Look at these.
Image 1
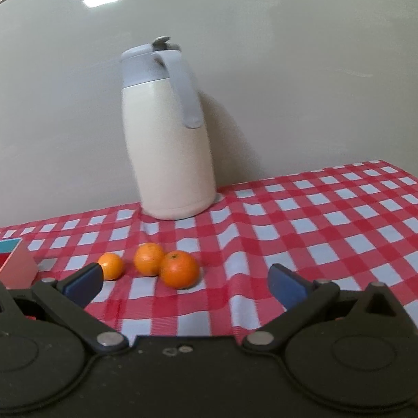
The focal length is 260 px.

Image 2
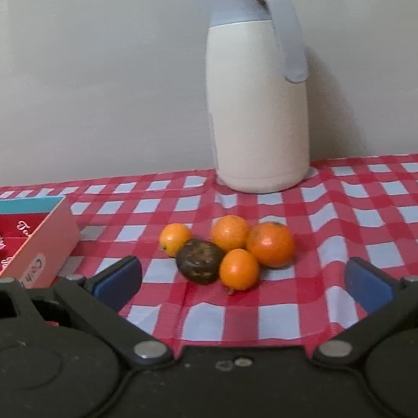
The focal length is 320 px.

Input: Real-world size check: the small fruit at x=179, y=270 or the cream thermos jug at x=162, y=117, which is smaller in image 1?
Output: The small fruit
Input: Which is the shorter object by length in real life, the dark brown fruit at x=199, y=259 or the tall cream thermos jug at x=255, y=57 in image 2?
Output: The dark brown fruit
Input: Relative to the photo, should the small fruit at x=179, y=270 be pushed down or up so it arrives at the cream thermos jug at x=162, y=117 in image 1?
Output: Up
